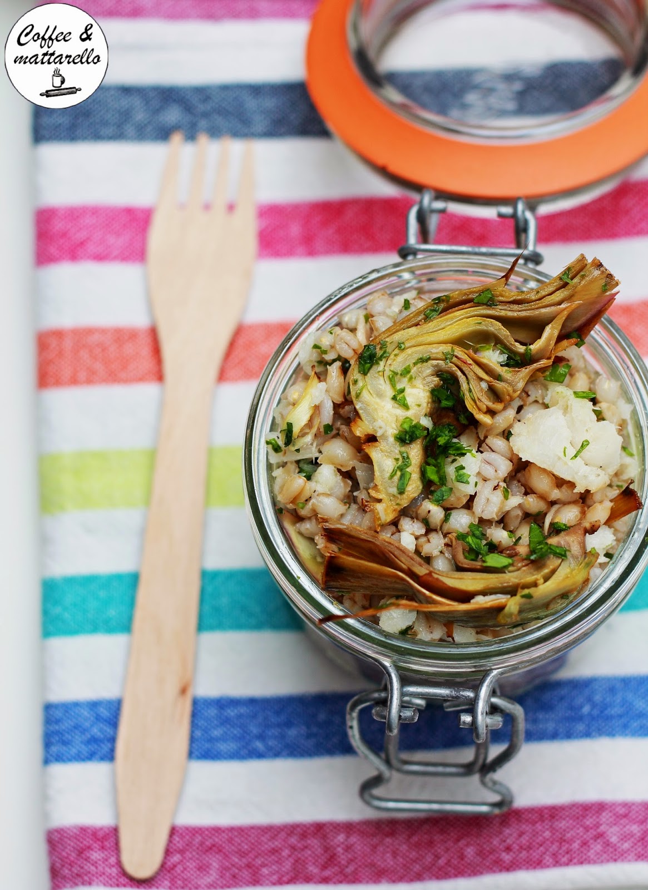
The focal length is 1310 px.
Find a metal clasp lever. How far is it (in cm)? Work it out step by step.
Pixel: (407, 712)
Edges: (349, 735), (518, 750)
Apparent size = sqrt((518 - 349)**2 + (750 - 735)**2) = 170 px
Real size ~ 3.3 cm
Distance from the camera = focal length * real size / apparent size = 1310 * 3.3 / 170 = 25.4 cm
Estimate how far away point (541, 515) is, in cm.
23.9
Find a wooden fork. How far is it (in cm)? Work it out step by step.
Pixel: (179, 485)
Edges: (142, 875), (206, 138)
Apparent size = sqrt((206 - 142)**2 + (875 - 138)**2) = 740 px
Real size ~ 17.0 cm
Distance from the camera = focal length * real size / apparent size = 1310 * 17.0 / 740 = 30.1 cm
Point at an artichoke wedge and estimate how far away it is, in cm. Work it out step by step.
Pixel: (453, 587)
Edges: (325, 569), (584, 585)
Apparent size = sqrt((584 - 325)**2 + (585 - 569)**2) = 259 px
Real size ~ 4.6 cm
Distance from the camera = focal length * real size / apparent size = 1310 * 4.6 / 259 = 23.3 cm
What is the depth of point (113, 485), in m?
0.305
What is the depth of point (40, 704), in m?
0.299
